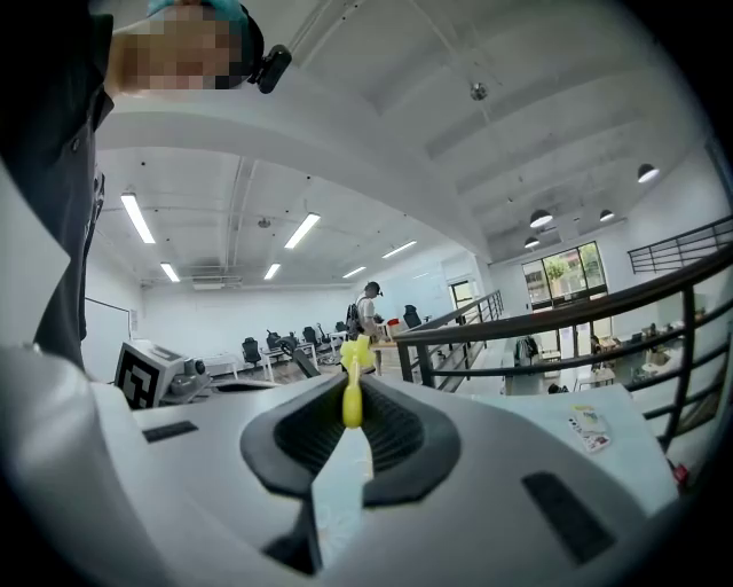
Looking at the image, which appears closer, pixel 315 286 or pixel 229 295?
pixel 229 295

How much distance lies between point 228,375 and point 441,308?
685.9 cm

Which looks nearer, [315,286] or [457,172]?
[457,172]

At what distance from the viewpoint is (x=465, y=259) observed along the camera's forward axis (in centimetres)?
466.7

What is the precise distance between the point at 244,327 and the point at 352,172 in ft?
18.656

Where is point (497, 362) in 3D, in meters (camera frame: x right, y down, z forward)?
(2.067, 1.034, 2.031)

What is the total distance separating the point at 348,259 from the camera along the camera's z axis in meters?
7.067

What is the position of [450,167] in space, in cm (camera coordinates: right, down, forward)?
(189.3, -254.0, 280.6)

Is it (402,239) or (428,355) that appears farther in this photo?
(402,239)

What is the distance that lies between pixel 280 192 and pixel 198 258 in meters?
3.102

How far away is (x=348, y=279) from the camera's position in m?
7.116

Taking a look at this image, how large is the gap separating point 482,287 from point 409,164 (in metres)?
3.988

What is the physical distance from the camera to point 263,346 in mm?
5249

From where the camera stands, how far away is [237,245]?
389.9cm

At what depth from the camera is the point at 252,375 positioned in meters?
4.399

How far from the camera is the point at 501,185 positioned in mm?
3146

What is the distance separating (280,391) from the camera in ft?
0.251

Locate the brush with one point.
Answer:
(353,384)
